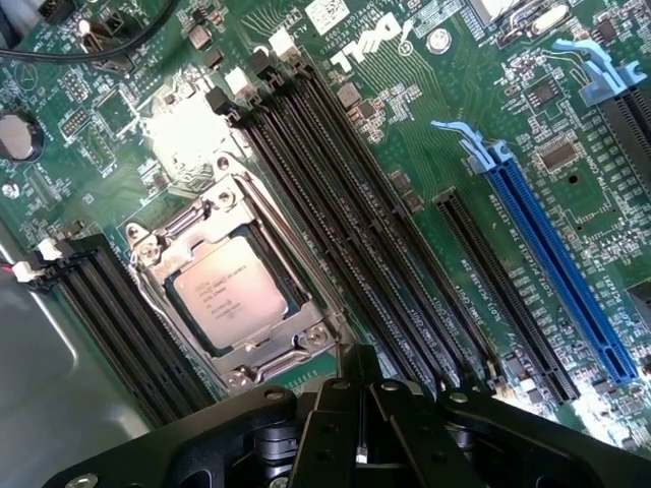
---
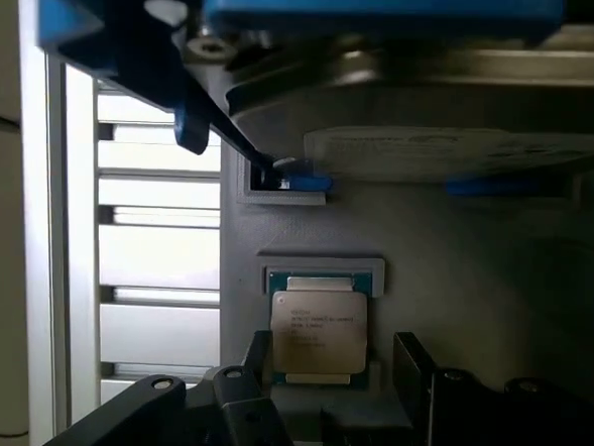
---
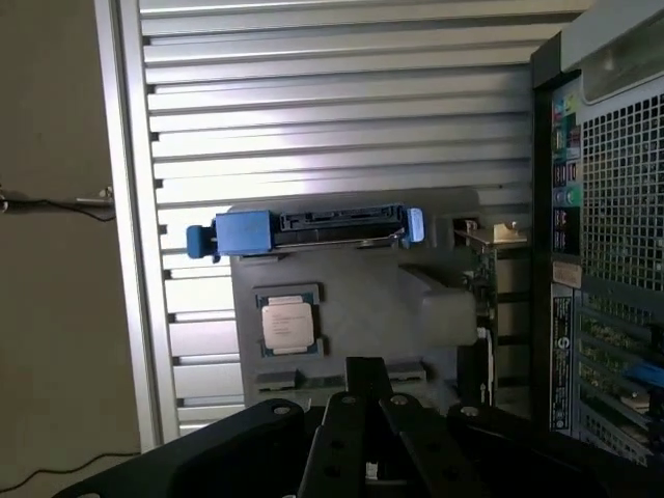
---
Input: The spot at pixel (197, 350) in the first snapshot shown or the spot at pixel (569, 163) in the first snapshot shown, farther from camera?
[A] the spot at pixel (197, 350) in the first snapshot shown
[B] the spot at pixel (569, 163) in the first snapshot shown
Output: A
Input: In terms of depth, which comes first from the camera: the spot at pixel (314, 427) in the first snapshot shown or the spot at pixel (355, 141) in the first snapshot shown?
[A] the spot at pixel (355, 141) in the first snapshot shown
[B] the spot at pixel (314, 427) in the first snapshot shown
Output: B
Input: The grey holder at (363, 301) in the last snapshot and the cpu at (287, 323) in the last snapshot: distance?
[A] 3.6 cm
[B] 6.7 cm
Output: B
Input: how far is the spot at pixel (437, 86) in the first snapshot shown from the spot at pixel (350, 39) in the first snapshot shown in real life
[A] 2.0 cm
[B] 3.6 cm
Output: B
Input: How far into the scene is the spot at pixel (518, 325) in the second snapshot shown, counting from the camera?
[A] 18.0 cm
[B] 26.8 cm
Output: A
